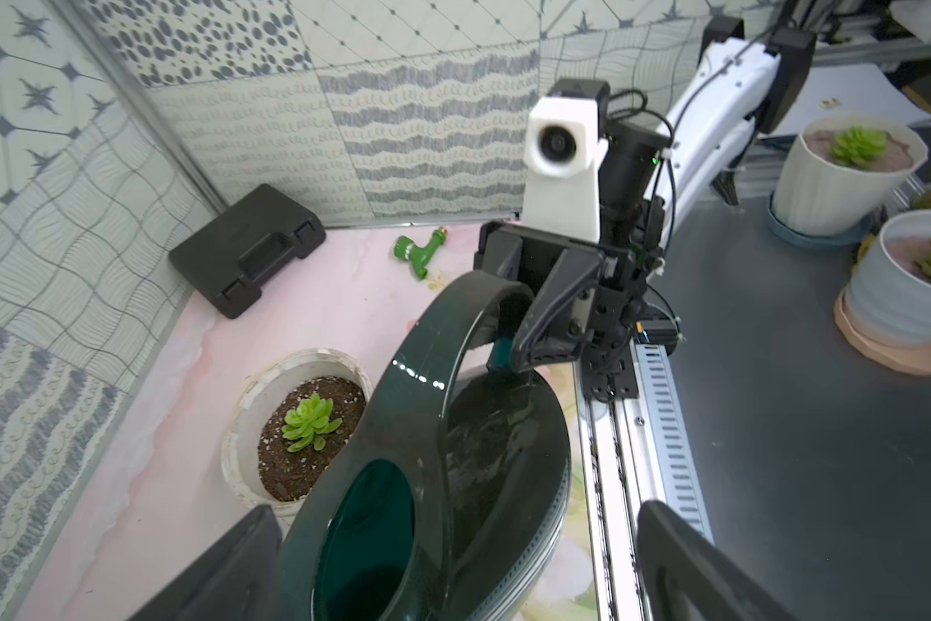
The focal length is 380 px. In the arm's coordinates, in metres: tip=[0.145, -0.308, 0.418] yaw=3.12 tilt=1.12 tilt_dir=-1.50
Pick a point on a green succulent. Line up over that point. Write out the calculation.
Green succulent: pixel (310, 425)
Going straight down, the gripper lands at: (528, 593)
Gap right in the picture ≈ -0.217 m
Gap up in the picture ≈ 0.140 m
Picture right, in the arm's axes = (cos(yaw), sin(yaw)) = (cos(3.12), sin(3.12)) = (-1.000, 0.022)
Picture up, in the arm's axes = (-sin(yaw), cos(yaw)) = (-0.022, -1.000)
Move = gap right * picture right + gap up * picture up = -0.217 * (-1.000, 0.022) + 0.140 * (-0.022, -1.000) = (0.214, -0.145) m
New position = tip + move = (0.145, -0.308) + (0.214, -0.145) = (0.359, -0.453) m
Length of the move = sqrt(0.214^2 + (-0.145)^2) = 0.258 m
Lined up before moving (within 0.02 m)? 0.258 >= 0.02, so no
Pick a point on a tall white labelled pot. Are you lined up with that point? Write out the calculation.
Tall white labelled pot: pixel (310, 364)
Going straight down, the gripper lands at: (528, 593)
Gap right in the picture ≈ -0.233 m
Gap up in the picture ≈ 0.210 m
Picture right, in the arm's axes = (cos(yaw), sin(yaw)) = (cos(3.12), sin(3.12)) = (-1.000, 0.022)
Picture up, in the arm's axes = (-sin(yaw), cos(yaw)) = (-0.022, -1.000)
Move = gap right * picture right + gap up * picture up = -0.233 * (-1.000, 0.022) + 0.210 * (-0.022, -1.000) = (0.228, -0.215) m
New position = tip + move = (0.145, -0.308) + (0.228, -0.215) = (0.373, -0.523) m
Length of the move = sqrt(0.228^2 + (-0.215)^2) = 0.313 m
Lined up (within 0.02 m)? 0.313 >= 0.02, so no
